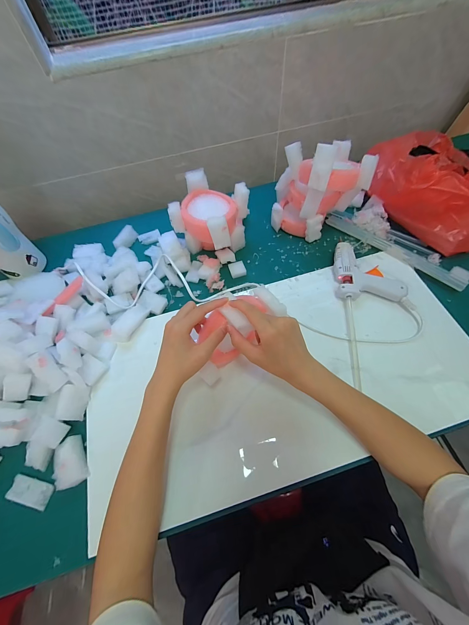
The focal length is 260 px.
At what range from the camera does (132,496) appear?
27.2cm

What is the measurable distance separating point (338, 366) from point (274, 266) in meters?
0.22

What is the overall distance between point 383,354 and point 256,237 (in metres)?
0.33

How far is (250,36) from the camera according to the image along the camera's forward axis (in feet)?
1.60

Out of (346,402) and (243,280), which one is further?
(243,280)

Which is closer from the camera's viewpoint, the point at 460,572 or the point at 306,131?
the point at 460,572

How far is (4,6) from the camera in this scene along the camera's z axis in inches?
15.18

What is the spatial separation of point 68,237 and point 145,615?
0.68 meters

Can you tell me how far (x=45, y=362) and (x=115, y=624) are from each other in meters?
0.29

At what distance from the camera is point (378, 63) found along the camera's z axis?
1.893 ft

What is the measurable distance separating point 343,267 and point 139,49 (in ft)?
1.80

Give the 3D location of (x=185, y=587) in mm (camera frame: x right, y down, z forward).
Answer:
(-86, 482, 446)

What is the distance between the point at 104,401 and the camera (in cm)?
39.3

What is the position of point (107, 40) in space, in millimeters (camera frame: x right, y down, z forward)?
(-241, -516, 484)

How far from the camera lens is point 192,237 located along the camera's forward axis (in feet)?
1.63

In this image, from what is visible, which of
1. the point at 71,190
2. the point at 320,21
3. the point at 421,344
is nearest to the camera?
the point at 421,344

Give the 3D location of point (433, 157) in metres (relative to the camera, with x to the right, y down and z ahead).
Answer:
(0.328, -0.256, 0.420)

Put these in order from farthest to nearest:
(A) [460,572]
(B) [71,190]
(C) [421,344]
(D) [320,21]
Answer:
(B) [71,190], (D) [320,21], (C) [421,344], (A) [460,572]

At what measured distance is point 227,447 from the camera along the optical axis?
35.0 centimetres

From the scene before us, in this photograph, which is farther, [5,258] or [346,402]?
[5,258]

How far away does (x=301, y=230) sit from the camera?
20.31 inches

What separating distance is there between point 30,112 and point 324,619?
872mm

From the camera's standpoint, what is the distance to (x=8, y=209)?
60.8cm
